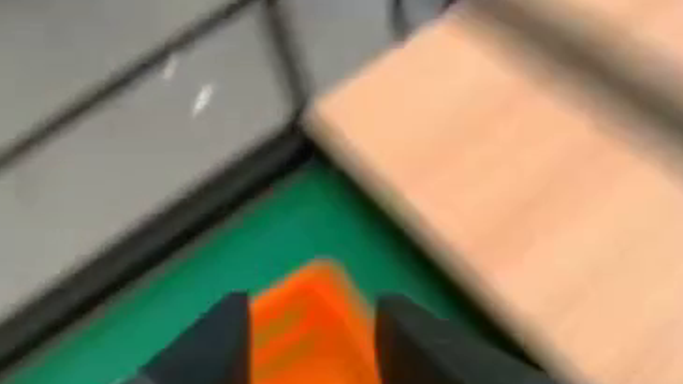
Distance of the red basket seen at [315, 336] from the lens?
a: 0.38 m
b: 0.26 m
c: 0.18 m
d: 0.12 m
b
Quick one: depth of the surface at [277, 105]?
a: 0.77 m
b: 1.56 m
b
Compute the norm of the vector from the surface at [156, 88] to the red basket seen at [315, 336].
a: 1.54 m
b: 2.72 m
a
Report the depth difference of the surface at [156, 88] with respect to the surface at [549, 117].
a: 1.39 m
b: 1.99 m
a
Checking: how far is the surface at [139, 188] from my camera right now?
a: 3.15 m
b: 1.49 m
b
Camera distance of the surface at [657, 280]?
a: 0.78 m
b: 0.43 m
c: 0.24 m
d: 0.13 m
c
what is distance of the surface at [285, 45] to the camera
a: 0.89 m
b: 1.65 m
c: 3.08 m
b
